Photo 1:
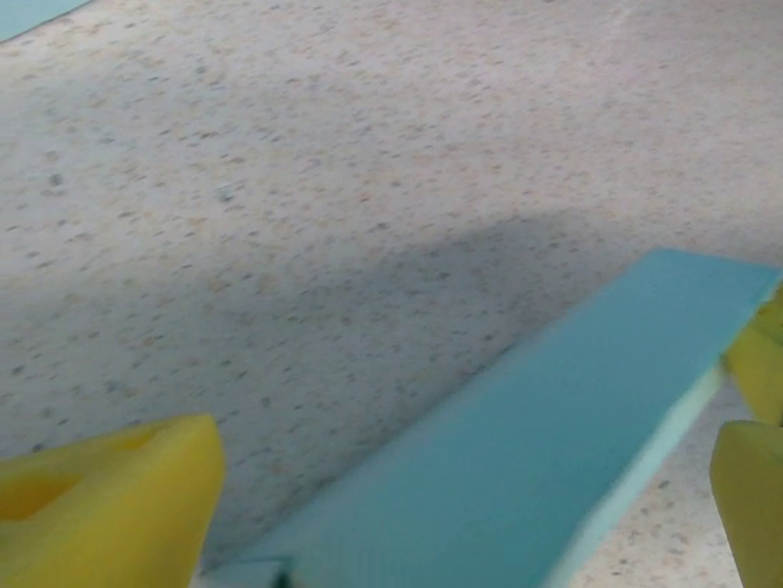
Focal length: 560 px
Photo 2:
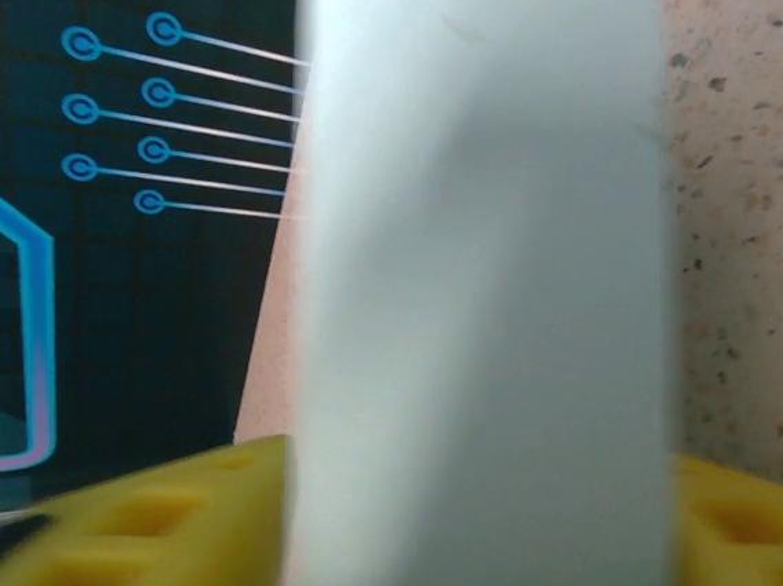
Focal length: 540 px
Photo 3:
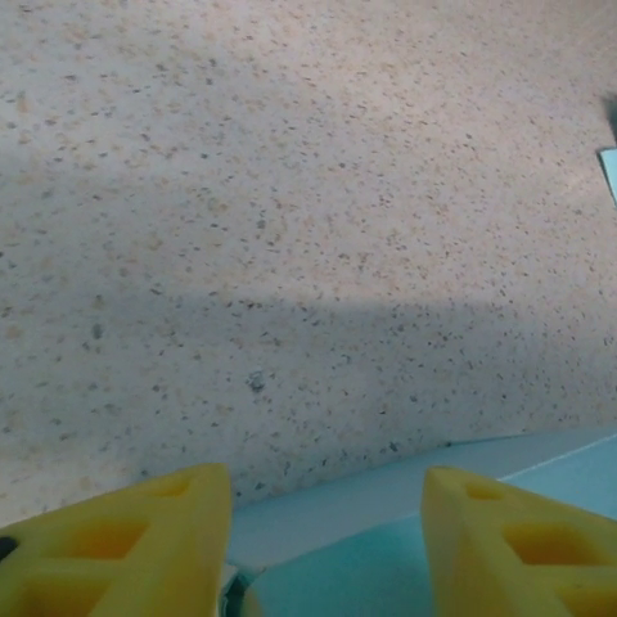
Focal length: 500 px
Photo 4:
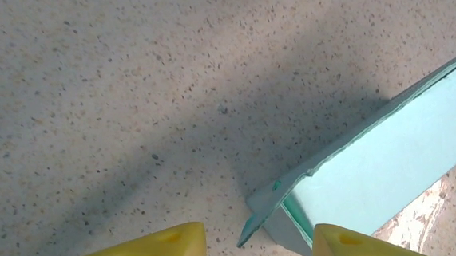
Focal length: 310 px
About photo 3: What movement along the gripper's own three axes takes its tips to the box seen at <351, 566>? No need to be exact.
Right by 0.00 m, then down by 0.01 m, then back by 0.01 m.

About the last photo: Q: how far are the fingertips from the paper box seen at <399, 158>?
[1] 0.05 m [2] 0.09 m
[2]

